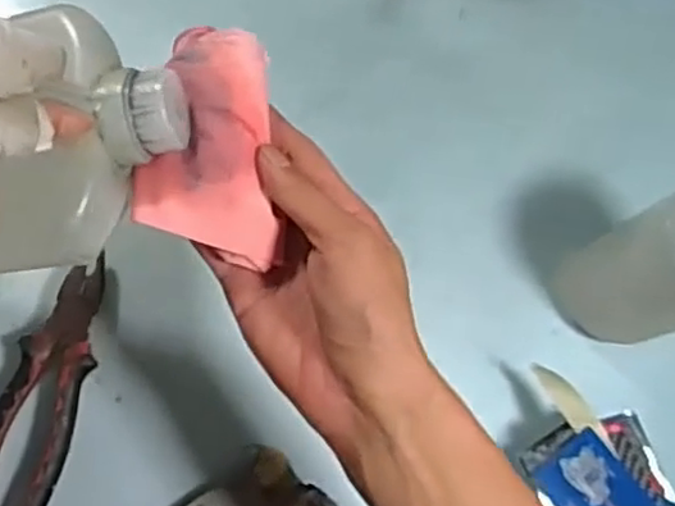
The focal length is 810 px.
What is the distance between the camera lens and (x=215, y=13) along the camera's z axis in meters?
0.67

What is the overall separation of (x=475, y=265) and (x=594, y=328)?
0.290 feet

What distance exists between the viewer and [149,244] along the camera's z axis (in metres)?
0.56

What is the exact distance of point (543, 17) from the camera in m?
0.67

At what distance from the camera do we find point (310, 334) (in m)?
0.38

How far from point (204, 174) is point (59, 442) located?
0.23 meters

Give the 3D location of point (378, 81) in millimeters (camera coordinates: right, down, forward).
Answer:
(30, -143, 671)

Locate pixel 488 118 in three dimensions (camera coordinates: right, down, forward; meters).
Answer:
(0.113, -0.108, 0.655)

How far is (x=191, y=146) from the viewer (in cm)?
39.3

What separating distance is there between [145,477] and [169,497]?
0.02m

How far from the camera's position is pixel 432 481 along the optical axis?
356 mm

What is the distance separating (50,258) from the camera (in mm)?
376

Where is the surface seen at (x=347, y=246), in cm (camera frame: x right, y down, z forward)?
(0.2, -0.4, 36.3)

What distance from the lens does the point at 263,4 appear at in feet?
2.21

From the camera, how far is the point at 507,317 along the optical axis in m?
0.61
